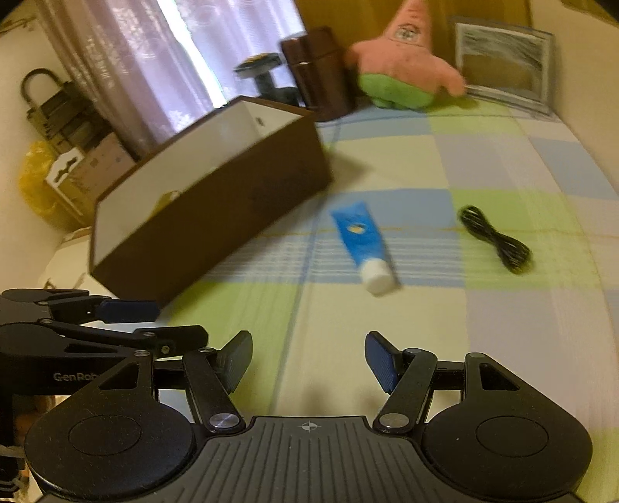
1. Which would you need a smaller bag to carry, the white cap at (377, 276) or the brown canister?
the white cap
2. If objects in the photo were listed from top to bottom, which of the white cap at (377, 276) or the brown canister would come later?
the white cap
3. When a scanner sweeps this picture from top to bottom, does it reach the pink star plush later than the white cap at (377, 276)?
no
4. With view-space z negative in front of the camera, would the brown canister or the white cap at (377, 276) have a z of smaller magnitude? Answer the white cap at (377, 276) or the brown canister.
the white cap
